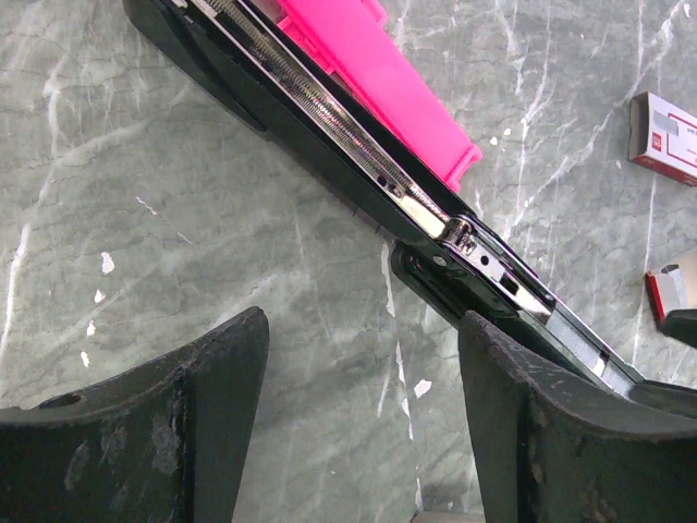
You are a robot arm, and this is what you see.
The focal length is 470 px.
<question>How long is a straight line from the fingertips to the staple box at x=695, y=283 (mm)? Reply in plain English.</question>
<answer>The staple box at x=695, y=283 sits 253 millimetres from the gripper's fingertips.</answer>
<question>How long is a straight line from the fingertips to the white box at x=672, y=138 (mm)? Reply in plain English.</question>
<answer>The white box at x=672, y=138 sits 240 millimetres from the gripper's fingertips.</answer>
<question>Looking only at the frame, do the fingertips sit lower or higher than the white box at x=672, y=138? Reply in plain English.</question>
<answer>The fingertips are lower in the frame.</answer>
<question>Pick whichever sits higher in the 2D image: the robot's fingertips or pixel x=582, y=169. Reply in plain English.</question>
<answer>In the 2D image, pixel x=582, y=169 appears higher than the robot's fingertips.</answer>
